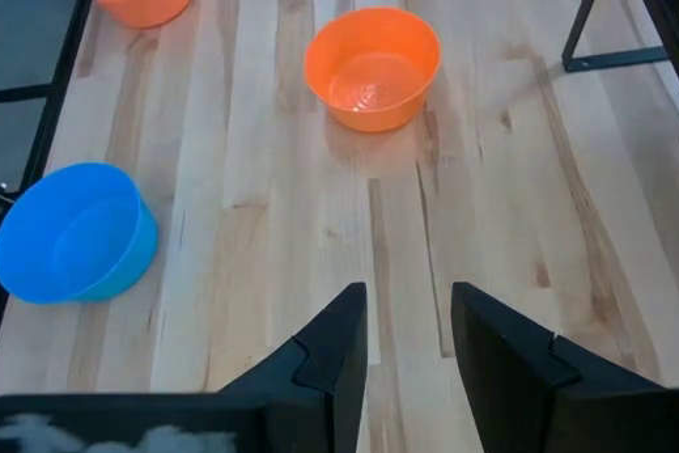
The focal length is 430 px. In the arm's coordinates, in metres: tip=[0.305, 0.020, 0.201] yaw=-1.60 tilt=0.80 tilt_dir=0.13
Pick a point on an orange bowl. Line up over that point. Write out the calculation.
Orange bowl: pixel (373, 54)
Going straight down, the gripper lands at: (442, 385)
Error right in the picture ≈ -0.049 m
Error up in the picture ≈ 0.303 m
Picture right, in the arm's axes = (cos(yaw), sin(yaw)) = (cos(-1.60), sin(-1.60)) = (-0.029, -1.000)
Picture up, in the arm's axes = (-sin(yaw), cos(yaw)) = (1.000, -0.029)
Move = error right * picture right + error up * picture up = -0.049 * (-0.029, -1.000) + 0.303 * (1.000, -0.029) = (0.304, 0.040) m
New position = tip + move = (0.305, 0.020) + (0.304, 0.040) = (0.609, 0.060) m
Length of the move = sqrt(0.304^2 + 0.040^2) = 0.307 m
Lined up before moving (within 0.02 m)? 0.307 >= 0.02, so no
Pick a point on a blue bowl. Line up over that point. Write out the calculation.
Blue bowl: pixel (76, 236)
Going straight down, the gripper lands at: (442, 385)
Error right in the picture ≈ -0.313 m
Error up in the picture ≈ 0.124 m
Picture right, in the arm's axes = (cos(yaw), sin(yaw)) = (cos(-1.60), sin(-1.60)) = (-0.029, -1.000)
Picture up, in the arm's axes = (-sin(yaw), cos(yaw)) = (1.000, -0.029)
Move = error right * picture right + error up * picture up = -0.313 * (-0.029, -1.000) + 0.124 * (1.000, -0.029) = (0.133, 0.309) m
New position = tip + move = (0.305, 0.020) + (0.133, 0.309) = (0.438, 0.329) m
Length of the move = sqrt(0.133^2 + 0.309^2) = 0.336 m
Lined up before moving (within 0.02 m)? 0.336 >= 0.02, so no
